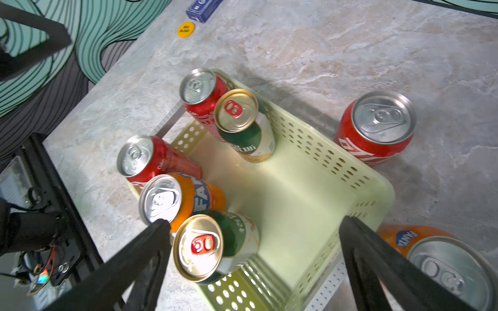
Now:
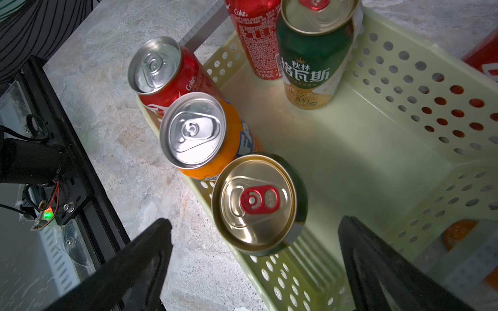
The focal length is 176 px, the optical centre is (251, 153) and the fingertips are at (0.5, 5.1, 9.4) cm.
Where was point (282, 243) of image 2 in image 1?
[217, 273]
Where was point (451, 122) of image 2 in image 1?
[339, 169]
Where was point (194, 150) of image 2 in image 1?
[161, 215]
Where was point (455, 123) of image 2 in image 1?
[341, 170]
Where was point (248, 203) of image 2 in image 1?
[195, 248]
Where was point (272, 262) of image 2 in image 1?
[230, 290]
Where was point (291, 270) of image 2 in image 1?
[250, 296]
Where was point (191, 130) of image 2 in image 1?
[159, 201]
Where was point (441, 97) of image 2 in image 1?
[327, 155]
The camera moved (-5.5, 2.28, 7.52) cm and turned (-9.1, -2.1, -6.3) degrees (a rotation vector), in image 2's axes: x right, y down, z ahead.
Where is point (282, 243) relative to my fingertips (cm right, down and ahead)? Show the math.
Match in image 1: (217, 273)
Lens distortion: small
With the camera's turn undone = (217, 273) rotated by (9.1, 2.1, 6.3) degrees = (216, 232)
Parallax in x = 216 - 282 = -66 px
Pixels from centre = 216 - 251 = -35 px
Depth = (focal length * move right - pixels from centre * move ahead) / parallax = (176 * (-5.5) - (-35) * 7.52) / (-66) = (-968 - (-263.2)) / (-66) = -704.8 / (-66) = 10.7 cm
Right of the camera ~ 1.9 cm
Down from the camera ~ 5.1 cm
From the fingertips = (right, down, depth) - fingertips = (1.9, 5.1, 10.7) - (0.5, 5.1, 9.4) = (1.4, 0.0, 1.3) cm
Between the fingers? maybe
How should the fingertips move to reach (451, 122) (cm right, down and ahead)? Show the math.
Match in image 1: (339, 169)
Lens distortion: small
With the camera's turn undone = (339, 169) rotated by (9.1, 2.1, 6.3) degrees = (346, 151)
Parallax in x = 346 - 451 = -105 px
Pixels from centre = 346 - 251 = 95 px
Depth = (focal length * move right - pixels from centre * move ahead) / parallax = (176 * (-5.5) - 95 * 7.52) / (-105) = (-968 - 714.4) / (-105) = -1682.4 / (-105) = 16.0 cm
Right of the camera ~ 18.3 cm
Down from the camera ~ -2.7 cm
From the fingertips = (right, down, depth) - fingertips = (18.3, -2.7, 16.0) - (0.5, 5.1, 9.4) = (17.8, -7.8, 6.6) cm
Between the fingers? no
